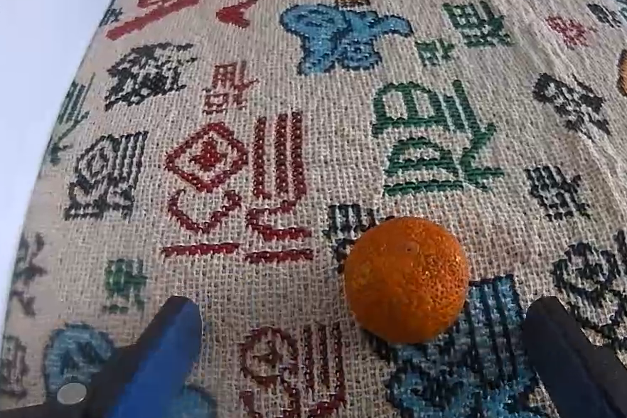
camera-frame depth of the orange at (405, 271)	0.10 m
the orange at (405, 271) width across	0.03 m
